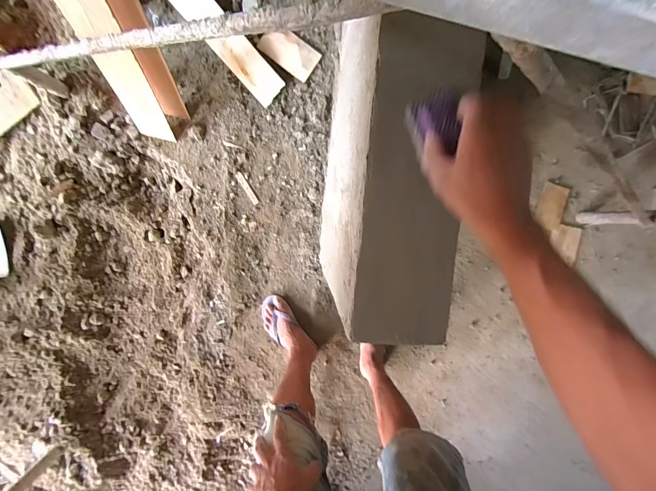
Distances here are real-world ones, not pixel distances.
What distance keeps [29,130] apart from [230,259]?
767 mm

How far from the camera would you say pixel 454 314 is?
114.7cm

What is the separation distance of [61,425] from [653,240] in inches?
88.41

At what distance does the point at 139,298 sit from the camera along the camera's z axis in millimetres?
1125

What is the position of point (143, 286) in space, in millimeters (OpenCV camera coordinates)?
(-673, 149, 1130)

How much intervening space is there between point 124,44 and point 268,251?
680 millimetres

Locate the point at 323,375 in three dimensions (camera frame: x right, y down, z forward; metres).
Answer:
(-0.016, 0.460, 1.091)

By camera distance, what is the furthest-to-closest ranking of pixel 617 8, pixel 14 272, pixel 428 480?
pixel 14 272, pixel 428 480, pixel 617 8

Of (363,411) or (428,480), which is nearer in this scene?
(428,480)

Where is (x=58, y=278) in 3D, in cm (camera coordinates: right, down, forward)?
(-91.7, 11.2, 105.4)

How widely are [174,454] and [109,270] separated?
0.72 metres

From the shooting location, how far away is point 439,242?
1.266 feet

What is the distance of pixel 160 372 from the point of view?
1.14 metres

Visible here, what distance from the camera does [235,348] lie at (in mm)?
1084

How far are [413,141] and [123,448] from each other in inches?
56.04

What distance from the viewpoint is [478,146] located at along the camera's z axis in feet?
0.95

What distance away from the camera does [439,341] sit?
405mm

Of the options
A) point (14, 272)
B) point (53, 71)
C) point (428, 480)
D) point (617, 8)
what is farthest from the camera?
point (14, 272)

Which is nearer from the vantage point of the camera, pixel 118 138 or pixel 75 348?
pixel 118 138

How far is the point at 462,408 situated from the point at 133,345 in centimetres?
126.0

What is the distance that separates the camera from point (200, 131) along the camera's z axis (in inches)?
39.57

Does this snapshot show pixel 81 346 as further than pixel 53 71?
Yes

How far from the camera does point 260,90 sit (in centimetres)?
99.8
